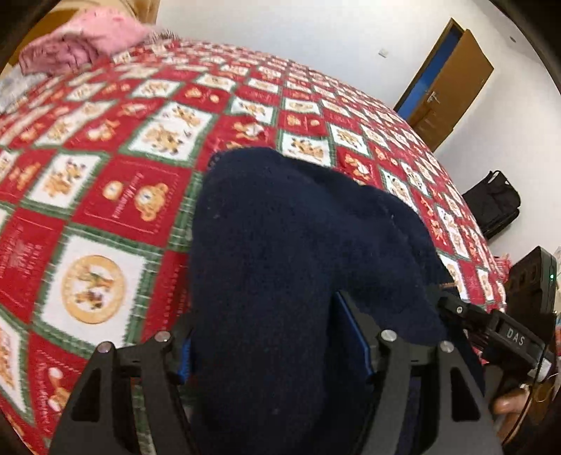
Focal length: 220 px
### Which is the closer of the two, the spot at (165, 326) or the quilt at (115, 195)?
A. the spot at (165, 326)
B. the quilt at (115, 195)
A.

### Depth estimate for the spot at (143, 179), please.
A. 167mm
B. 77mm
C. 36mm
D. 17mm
A.

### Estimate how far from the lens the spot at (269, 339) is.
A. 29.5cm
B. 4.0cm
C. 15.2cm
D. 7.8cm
D.

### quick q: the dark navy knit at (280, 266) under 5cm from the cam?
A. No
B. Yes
A.

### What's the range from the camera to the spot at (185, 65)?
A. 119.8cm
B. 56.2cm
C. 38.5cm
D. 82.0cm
C.

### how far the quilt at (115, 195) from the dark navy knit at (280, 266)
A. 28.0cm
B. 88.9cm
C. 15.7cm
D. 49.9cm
C.

